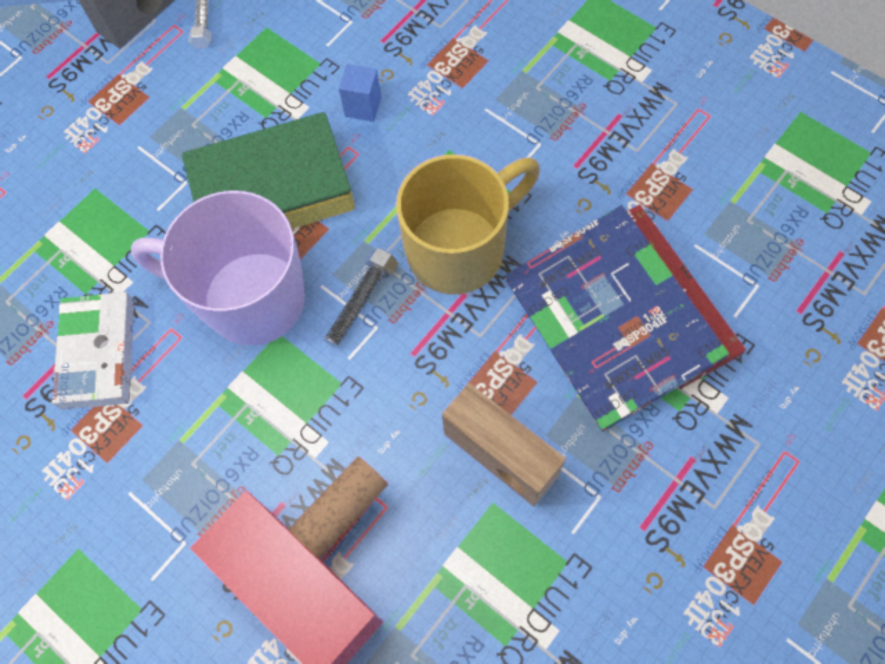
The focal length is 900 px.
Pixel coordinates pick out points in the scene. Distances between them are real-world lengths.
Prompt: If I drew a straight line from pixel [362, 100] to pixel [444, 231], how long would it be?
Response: 12 centimeters

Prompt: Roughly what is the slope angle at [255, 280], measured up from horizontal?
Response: 0°

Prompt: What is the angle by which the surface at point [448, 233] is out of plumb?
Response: 90°

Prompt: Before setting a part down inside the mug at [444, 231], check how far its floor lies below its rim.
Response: 7 centimeters

